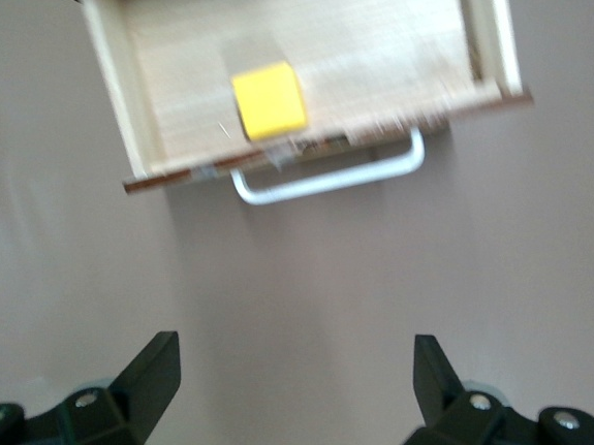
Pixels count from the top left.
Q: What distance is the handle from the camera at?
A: about 33.6 centimeters
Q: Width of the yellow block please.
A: about 5.1 centimeters
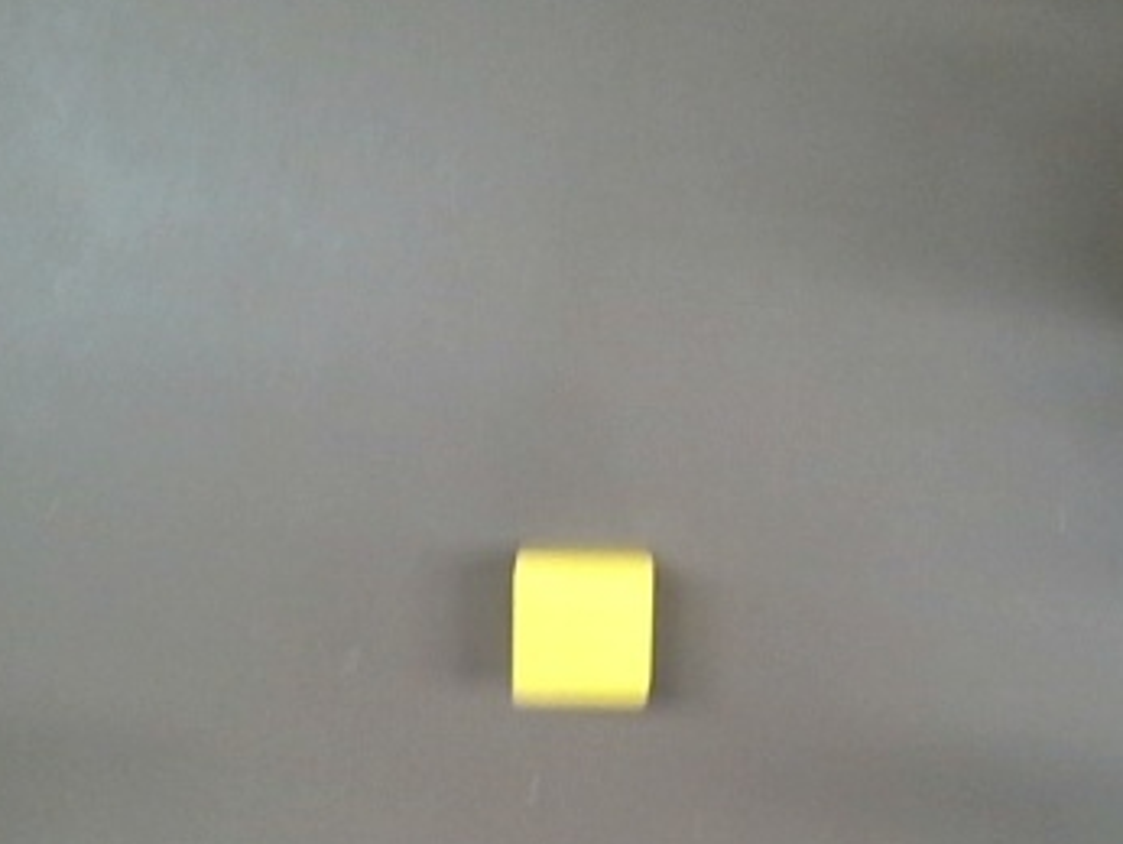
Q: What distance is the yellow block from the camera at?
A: about 44.2 centimeters
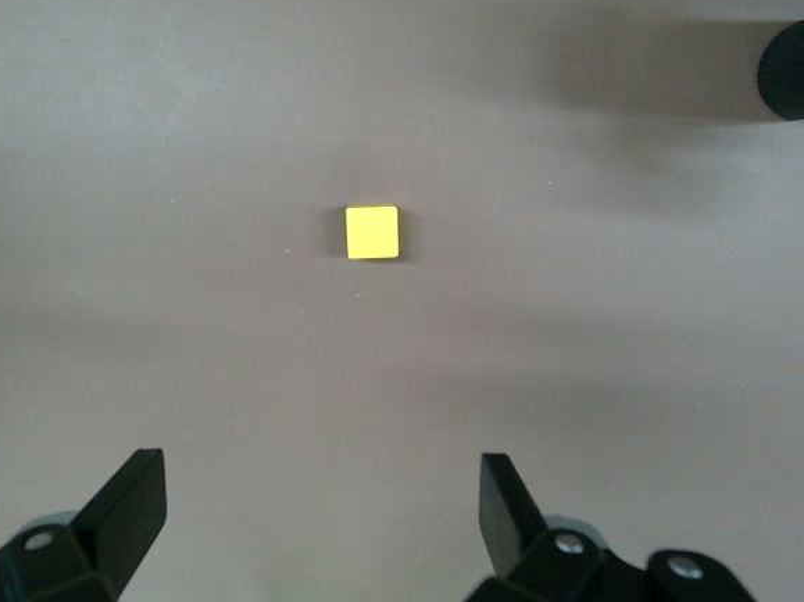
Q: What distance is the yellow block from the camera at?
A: about 51.7 centimeters
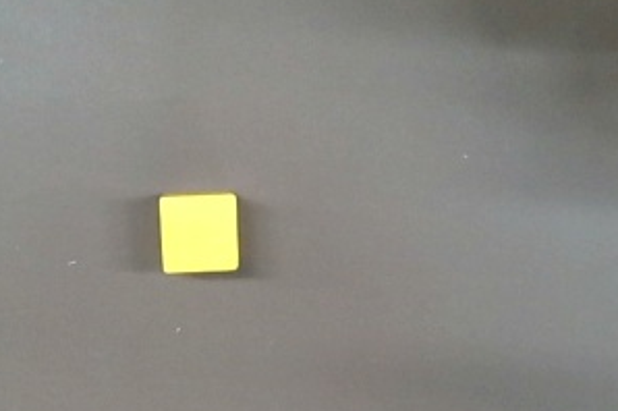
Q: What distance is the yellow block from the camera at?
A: about 51.4 centimeters
